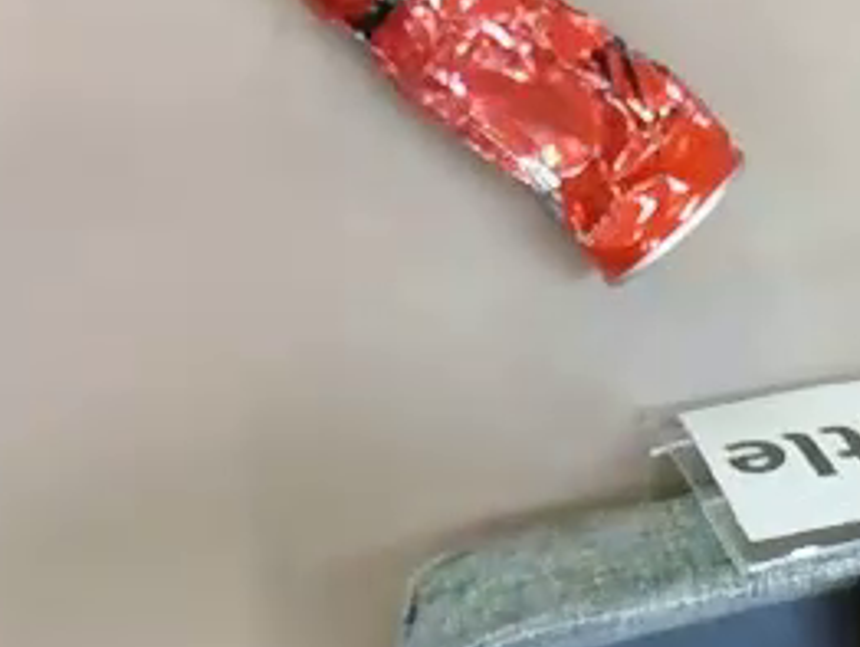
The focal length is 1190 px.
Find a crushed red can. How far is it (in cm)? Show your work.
Location: (526, 77)
Edges: (448, 127), (564, 2)
Size in pixels = √((564 - 448)² + (127 - 2)²) = 171 px
Real size ≈ 4.5 cm
Depth = focal length × real size / size in pixels = 1190 × 4.5 / 171 = 31.3 cm
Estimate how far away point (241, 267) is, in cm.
32.8
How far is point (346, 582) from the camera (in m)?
0.34
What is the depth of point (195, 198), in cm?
32.4
